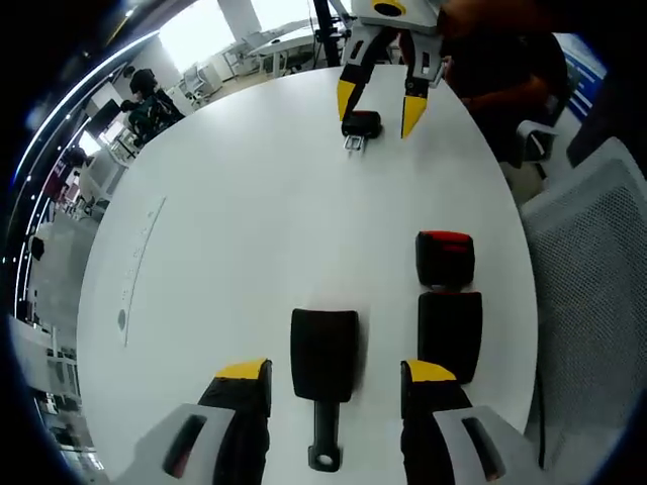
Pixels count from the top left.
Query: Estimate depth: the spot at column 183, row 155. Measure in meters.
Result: Approximately 0.361 m.
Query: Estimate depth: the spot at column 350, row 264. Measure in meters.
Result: Approximately 0.196 m.
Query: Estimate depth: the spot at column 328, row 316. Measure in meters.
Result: Approximately 0.153 m.
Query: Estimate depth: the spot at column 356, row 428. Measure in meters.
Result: Approximately 0.141 m.
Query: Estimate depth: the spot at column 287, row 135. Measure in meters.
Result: Approximately 0.291 m.
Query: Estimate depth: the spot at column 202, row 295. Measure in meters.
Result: Approximately 0.215 m.
